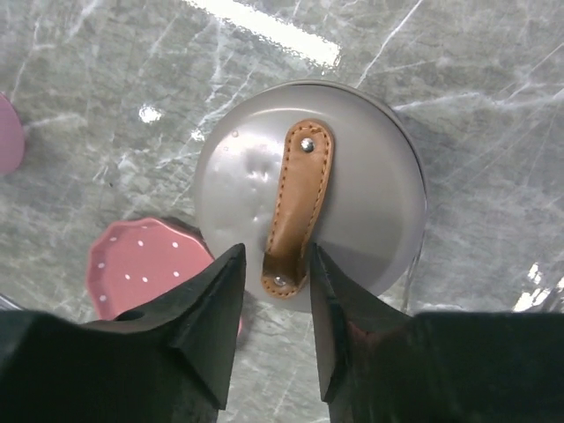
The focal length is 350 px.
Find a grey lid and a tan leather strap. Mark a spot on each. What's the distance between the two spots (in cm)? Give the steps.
Grey lid: at (371, 222), depth: about 14.1 cm
Tan leather strap: at (306, 169), depth: about 13.6 cm
Offset across the image: about 3.4 cm
Depth offset = 14.1 - 13.6 = 0.5 cm
Distance = sqrt(offset across the image^2 + depth offset^2) = sqrt(3.4^2 + 0.5^2) = 3.4 cm
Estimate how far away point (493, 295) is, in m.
0.30
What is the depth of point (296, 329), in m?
0.37
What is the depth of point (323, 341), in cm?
10.0
